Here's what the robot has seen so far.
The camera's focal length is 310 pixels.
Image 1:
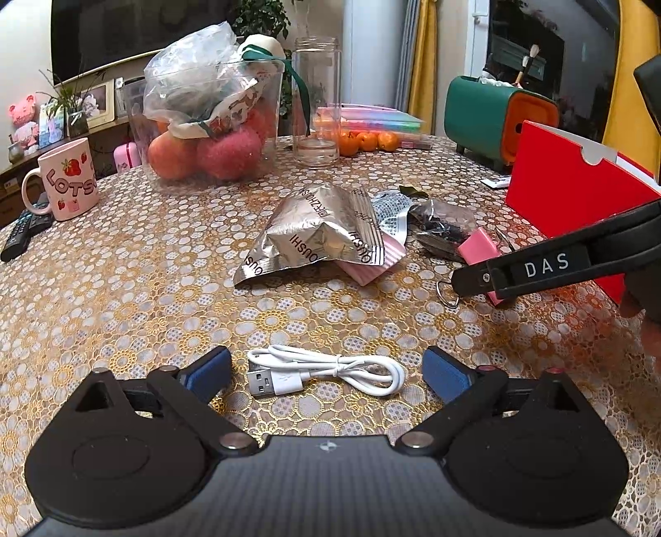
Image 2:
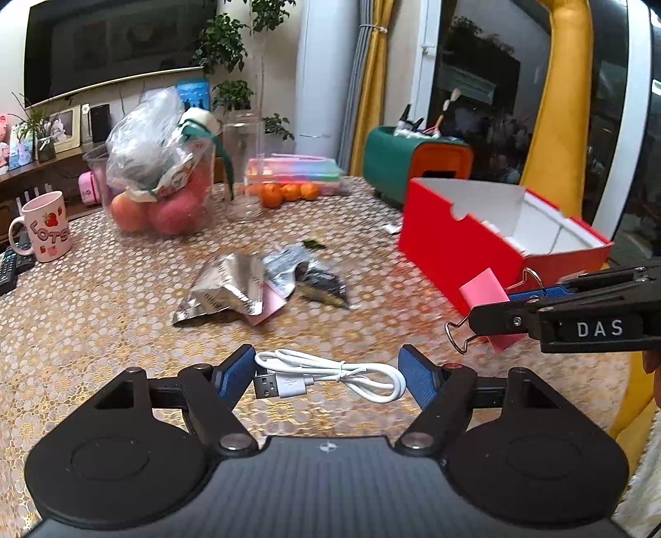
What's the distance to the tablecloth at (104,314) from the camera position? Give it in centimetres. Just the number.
28.6
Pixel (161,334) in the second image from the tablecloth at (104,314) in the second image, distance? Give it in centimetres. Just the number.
9.1
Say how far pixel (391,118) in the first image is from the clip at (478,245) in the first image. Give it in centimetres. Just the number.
39.4
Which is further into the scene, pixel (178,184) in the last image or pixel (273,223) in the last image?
pixel (273,223) in the last image
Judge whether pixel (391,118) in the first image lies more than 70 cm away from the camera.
Nope
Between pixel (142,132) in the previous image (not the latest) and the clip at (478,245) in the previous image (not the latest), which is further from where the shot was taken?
pixel (142,132) in the previous image (not the latest)
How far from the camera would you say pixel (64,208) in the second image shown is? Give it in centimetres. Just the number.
36.8
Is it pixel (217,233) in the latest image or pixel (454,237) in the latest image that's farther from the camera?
pixel (217,233) in the latest image
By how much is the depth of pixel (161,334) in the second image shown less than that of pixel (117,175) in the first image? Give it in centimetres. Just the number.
15.6
